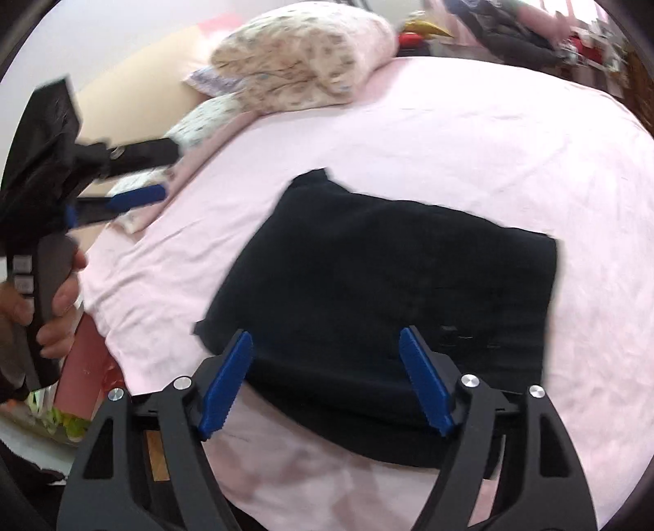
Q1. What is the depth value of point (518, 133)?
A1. 31 centimeters.

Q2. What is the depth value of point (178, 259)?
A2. 38 centimeters.

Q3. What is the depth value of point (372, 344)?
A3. 16 centimeters.

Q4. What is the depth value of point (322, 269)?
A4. 20 centimeters.

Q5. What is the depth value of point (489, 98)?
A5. 41 centimeters.

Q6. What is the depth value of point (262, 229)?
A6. 25 centimeters.

